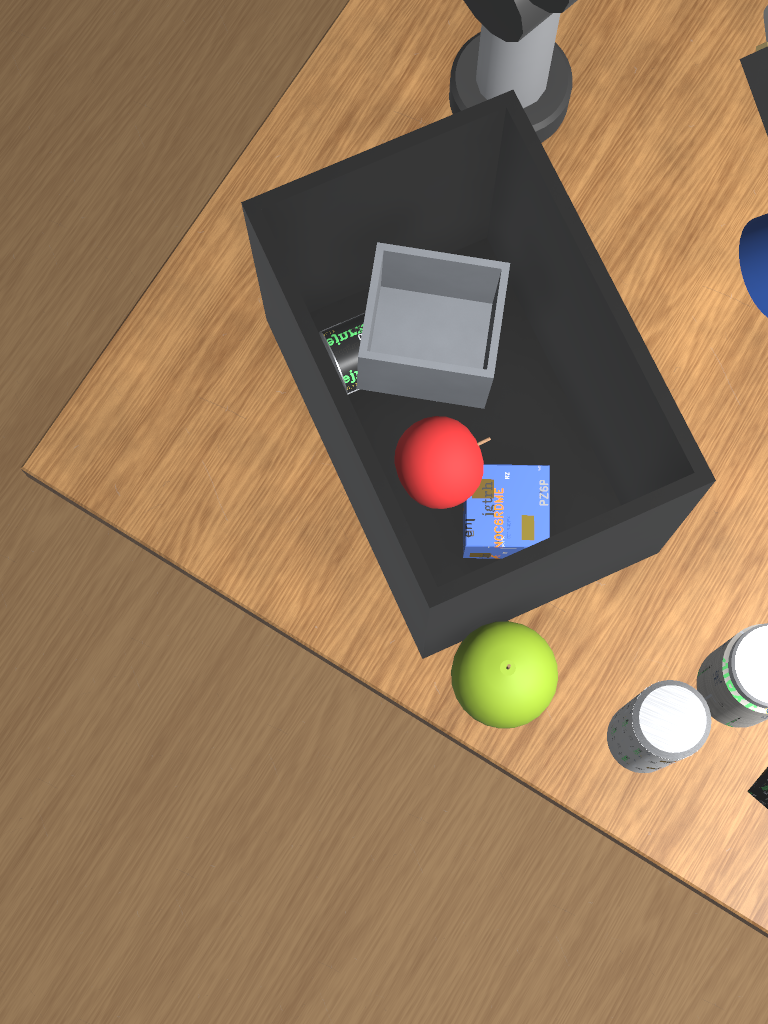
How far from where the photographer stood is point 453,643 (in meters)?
1.183

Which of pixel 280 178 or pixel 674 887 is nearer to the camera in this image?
pixel 280 178

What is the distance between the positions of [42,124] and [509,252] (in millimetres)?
1273

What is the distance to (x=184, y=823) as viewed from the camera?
204.7 centimetres

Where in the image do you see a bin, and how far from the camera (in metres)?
[432,325], 1.191 metres

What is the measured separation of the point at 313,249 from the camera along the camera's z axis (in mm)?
1139

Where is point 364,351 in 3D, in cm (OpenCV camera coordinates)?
(-1.4, -11.4, 111.2)

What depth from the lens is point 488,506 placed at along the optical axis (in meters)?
1.170

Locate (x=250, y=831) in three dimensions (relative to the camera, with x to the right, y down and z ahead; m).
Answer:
(-0.174, 0.417, 2.044)

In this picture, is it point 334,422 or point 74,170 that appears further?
point 74,170

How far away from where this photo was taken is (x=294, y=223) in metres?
1.083

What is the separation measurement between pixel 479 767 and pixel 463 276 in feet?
3.424

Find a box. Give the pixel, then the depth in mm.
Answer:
[507, 511], 1169 mm

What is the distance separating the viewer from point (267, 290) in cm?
113.2

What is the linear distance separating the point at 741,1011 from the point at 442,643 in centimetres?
107.3

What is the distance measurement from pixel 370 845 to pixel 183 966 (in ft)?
0.928

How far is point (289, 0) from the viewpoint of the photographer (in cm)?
232.8

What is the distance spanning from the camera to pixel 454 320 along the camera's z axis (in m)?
1.192
